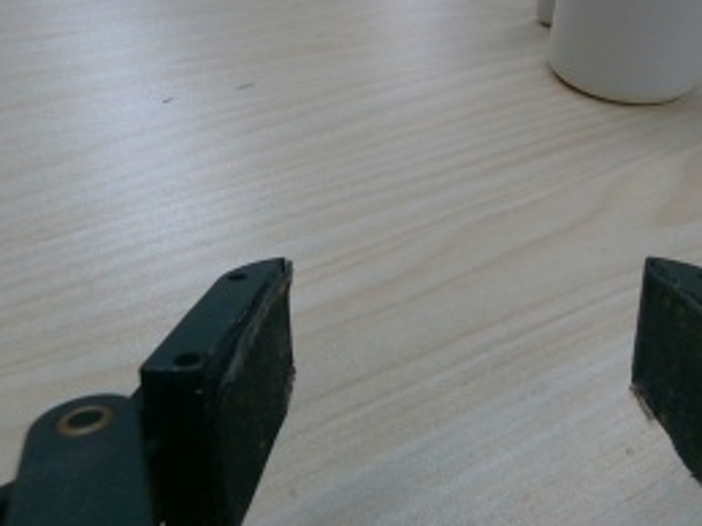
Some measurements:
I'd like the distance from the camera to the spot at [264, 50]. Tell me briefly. Around 305 mm.
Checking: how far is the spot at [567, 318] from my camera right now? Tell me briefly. 159 mm, roughly.
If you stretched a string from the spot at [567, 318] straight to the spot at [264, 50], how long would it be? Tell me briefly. I'd say 218 mm.
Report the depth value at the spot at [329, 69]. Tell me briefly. I'd estimate 285 mm.
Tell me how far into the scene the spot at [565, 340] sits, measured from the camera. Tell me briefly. About 154 mm.
